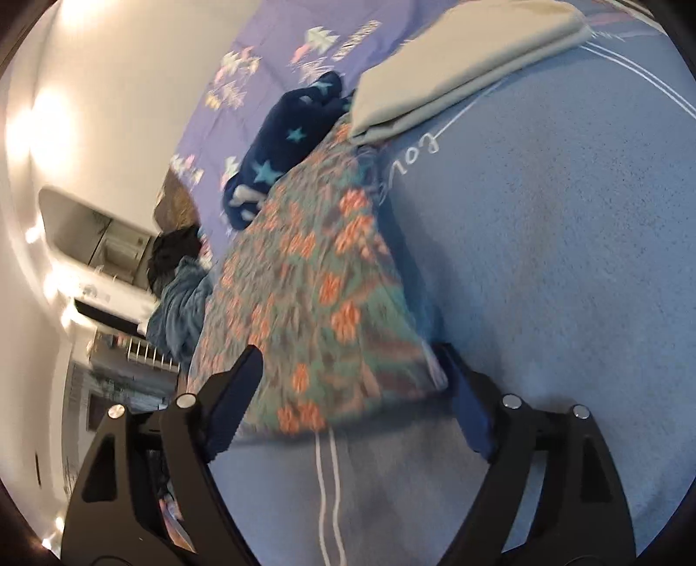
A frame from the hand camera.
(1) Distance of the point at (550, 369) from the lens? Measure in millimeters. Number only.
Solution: 68
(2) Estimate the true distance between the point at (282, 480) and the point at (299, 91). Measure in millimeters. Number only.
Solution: 442
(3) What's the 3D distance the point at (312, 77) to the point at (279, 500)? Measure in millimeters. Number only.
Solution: 841
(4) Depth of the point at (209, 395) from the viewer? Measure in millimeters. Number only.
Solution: 76
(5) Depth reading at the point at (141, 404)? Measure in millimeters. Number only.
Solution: 3334
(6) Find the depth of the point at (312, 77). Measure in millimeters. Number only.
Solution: 588
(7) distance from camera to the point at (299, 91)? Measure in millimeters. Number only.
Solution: 314
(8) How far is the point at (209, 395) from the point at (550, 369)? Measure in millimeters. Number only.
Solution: 118
